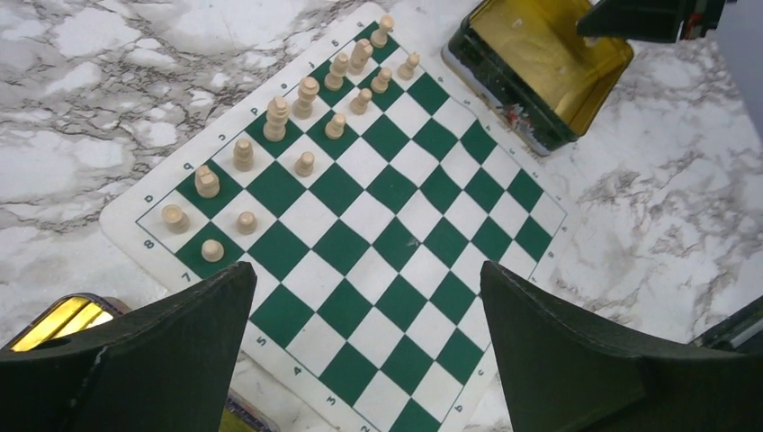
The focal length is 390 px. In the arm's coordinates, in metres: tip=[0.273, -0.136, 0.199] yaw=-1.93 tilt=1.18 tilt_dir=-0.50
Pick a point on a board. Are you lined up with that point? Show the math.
Board: pixel (425, 200)
Spot straight below the gripper: (298, 303)
Error right in the picture ~ 0.114 m
Error up in the picture ~ 0.100 m
Picture right, in the arm's axes = (cos(yaw), sin(yaw)) = (cos(-1.93), sin(-1.93)) = (-0.352, -0.936)
Picture up, in the arm's axes = (-sin(yaw), cos(yaw)) = (0.936, -0.352)
Move = error right * picture right + error up * picture up = 0.114 * (-0.352, -0.936) + 0.100 * (0.936, -0.352) = (0.053, -0.142) m
New position = tip + move = (0.273, -0.136) + (0.053, -0.142) = (0.326, -0.278) m
Length of the move = sqrt(0.053**2 + (-0.142)**2) = 0.152 m
Lined up (within 0.02 m)? 0.152 >= 0.02, so no
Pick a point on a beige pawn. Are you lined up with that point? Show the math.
Beige pawn: pixel (406, 67)
Spot straight below the gripper: (298, 303)
Error right in the picture ~ 0.091 m
Error up in the picture ~ 0.234 m
Picture right, in the arm's axes = (cos(yaw), sin(yaw)) = (cos(-1.93), sin(-1.93)) = (-0.352, -0.936)
Picture up, in the arm's axes = (-sin(yaw), cos(yaw)) = (0.936, -0.352)
Move = error right * picture right + error up * picture up = 0.091 * (-0.352, -0.936) + 0.234 * (0.936, -0.352) = (0.187, -0.168) m
New position = tip + move = (0.273, -0.136) + (0.187, -0.168) = (0.460, -0.304) m
Length of the move = sqrt(0.187**2 + (-0.168)**2) = 0.251 m
Lined up (within 0.02 m)? 0.251 >= 0.02, so no
